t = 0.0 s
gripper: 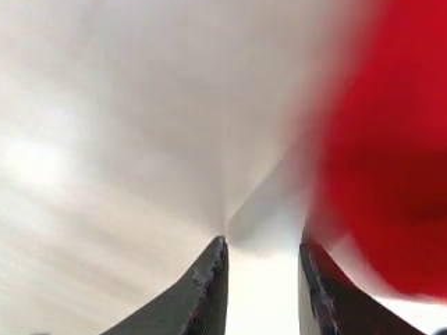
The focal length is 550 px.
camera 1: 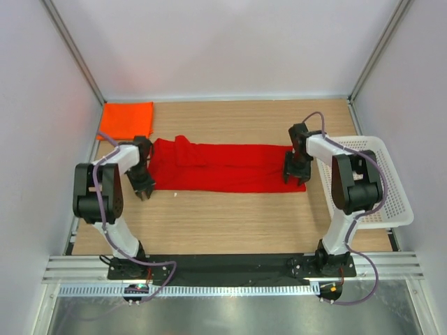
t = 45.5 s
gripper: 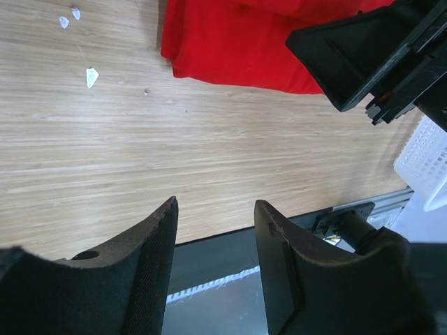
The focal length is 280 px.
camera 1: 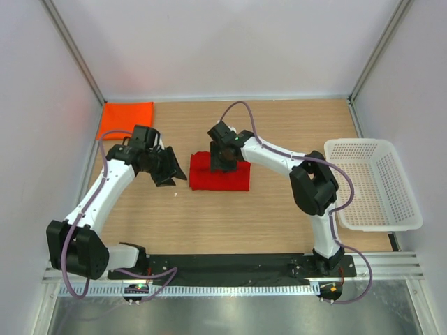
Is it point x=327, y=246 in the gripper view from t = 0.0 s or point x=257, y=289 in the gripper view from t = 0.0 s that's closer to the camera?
Point x=327, y=246 in the gripper view from t = 0.0 s.

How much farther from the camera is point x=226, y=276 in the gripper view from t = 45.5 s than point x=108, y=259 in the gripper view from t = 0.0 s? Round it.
12 in.

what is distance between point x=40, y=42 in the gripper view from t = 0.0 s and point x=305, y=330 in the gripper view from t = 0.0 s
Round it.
3 in.

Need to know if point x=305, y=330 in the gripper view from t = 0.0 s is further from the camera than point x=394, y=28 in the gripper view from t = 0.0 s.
Yes.

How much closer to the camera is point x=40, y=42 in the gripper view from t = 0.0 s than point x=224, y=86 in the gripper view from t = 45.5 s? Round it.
6 in.

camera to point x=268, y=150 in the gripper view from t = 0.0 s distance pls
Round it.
5 in.

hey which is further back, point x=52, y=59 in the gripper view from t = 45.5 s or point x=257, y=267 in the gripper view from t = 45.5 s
Point x=257, y=267 in the gripper view from t = 45.5 s.

